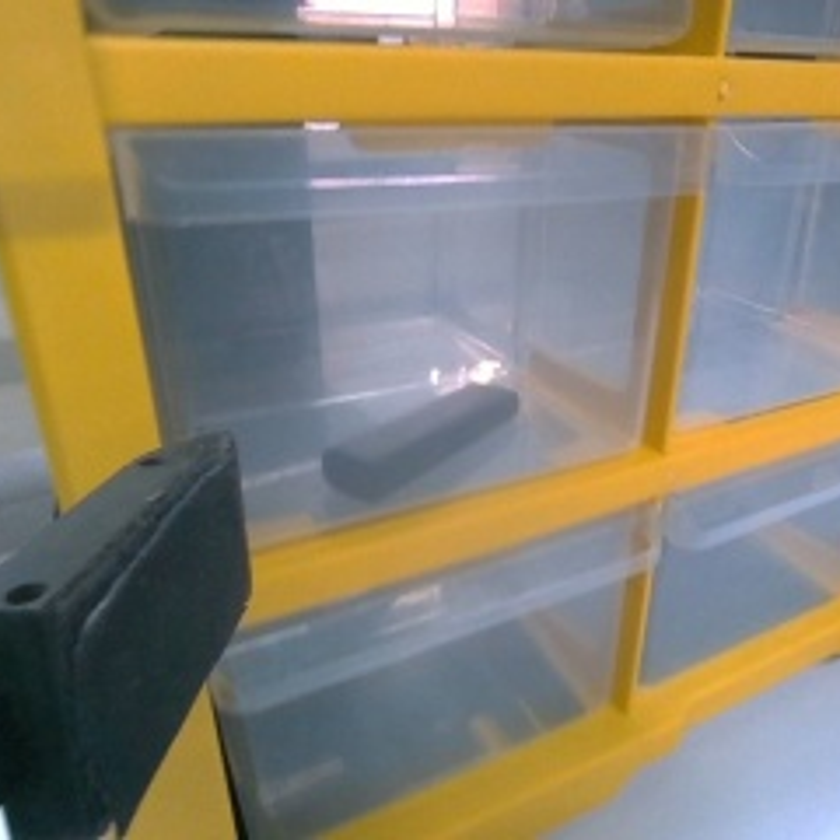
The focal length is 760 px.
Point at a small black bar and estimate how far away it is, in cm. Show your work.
Location: (421, 439)
Edges: (329, 486), (517, 392)
Span in the image = sqrt((517 - 329)^2 + (486 - 392)^2) = 210 px
Physical span: about 4.6 cm
Depth = focal length * physical span / span in the image = 760 * 4.6 / 210 = 16.6 cm
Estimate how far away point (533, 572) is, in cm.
18.5
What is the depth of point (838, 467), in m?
0.240
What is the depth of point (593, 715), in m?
0.241
